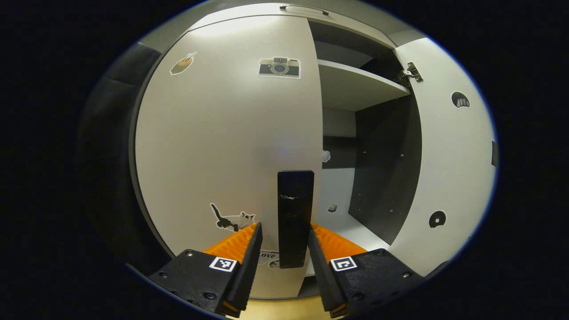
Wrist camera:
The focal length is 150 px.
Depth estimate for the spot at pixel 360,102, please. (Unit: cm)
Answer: 31.2 centimeters
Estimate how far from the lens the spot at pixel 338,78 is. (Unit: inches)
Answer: 8.1 inches
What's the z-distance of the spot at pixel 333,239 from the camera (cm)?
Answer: 10.0 centimeters
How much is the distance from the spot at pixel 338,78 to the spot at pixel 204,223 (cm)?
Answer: 33.7 centimeters
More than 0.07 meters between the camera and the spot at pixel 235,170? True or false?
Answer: true
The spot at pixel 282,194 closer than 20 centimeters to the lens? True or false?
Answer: true
